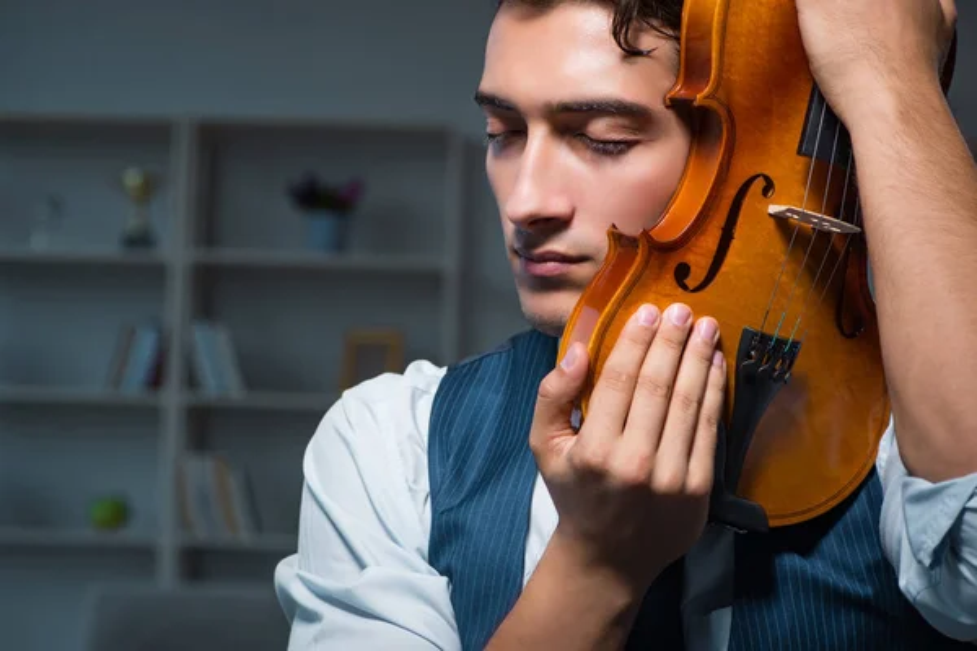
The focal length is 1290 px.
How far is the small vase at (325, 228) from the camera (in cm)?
487.9
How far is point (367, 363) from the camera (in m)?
4.938
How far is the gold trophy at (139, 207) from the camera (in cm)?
494.5
